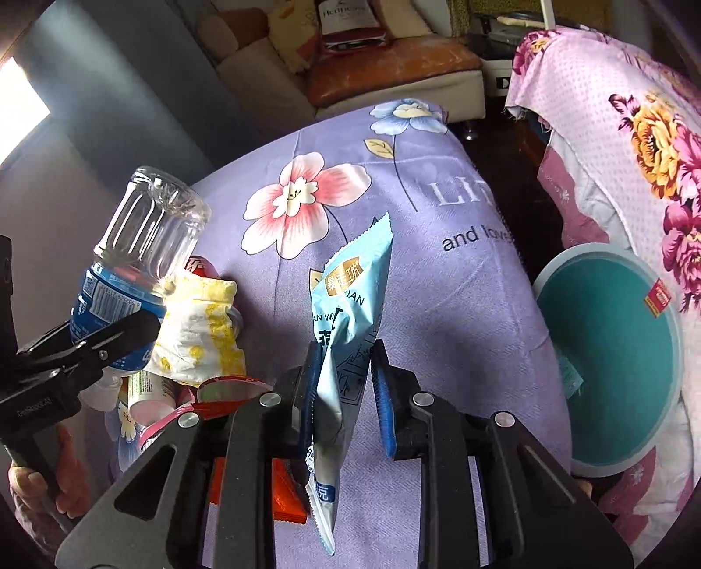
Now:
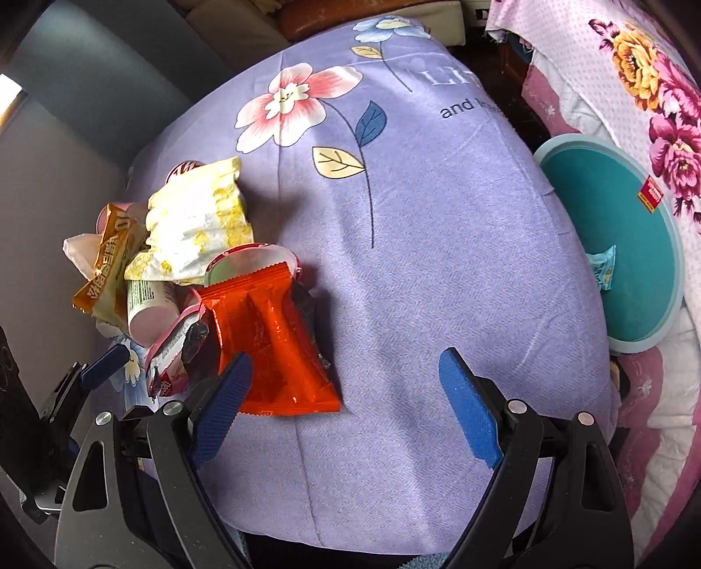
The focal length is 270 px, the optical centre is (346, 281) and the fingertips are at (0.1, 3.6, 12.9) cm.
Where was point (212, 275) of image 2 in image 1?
[204, 394]
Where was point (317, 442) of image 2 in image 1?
[285, 539]
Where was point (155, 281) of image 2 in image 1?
[154, 375]
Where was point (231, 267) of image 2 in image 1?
[220, 392]
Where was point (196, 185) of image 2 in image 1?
[194, 301]
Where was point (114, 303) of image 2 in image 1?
[120, 381]
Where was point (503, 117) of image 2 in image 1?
[509, 245]
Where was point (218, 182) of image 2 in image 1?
[213, 308]
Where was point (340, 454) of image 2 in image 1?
[304, 551]
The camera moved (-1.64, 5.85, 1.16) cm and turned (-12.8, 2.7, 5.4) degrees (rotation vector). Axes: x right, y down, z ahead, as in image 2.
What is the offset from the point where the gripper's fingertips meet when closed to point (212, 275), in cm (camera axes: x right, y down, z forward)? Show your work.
Match in image 1: (204, 394)
Lens distortion: too large to triangulate
Estimated depth ≈ 16.9 cm
Right of the camera ≈ -9.1 cm
Down from the camera ≈ -0.4 cm
Offset = (right, down, depth) - fingertips = (-9.1, -0.4, 16.9) - (0.1, 3.6, 12.9) = (-9.2, -4.0, 4.0) cm
Between the fingers? no
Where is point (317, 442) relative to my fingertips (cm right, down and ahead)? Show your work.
Match in image 1: (285, 539)
Lens distortion: too large to triangulate
Estimated depth ≈ 15.4 cm
Right of the camera ≈ -1.9 cm
Down from the camera ≈ 10.5 cm
Offset = (right, down, depth) - fingertips = (-1.9, 10.5, 15.4) - (0.1, 3.6, 12.9) = (-2.0, 6.9, 2.5) cm
Between the fingers? no
